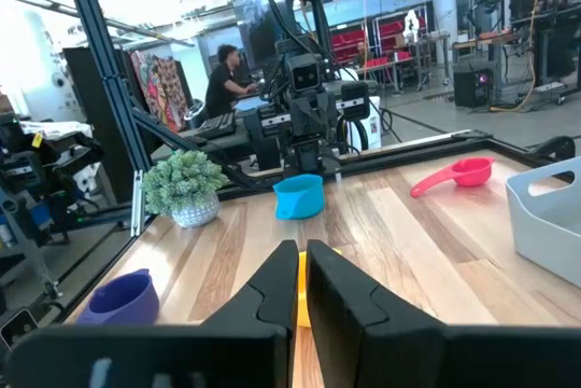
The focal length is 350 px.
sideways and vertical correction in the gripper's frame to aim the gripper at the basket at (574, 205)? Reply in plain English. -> It's 0.342 meters to the right and 0.093 meters down.
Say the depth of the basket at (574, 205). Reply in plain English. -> Roughly 0.397 meters.
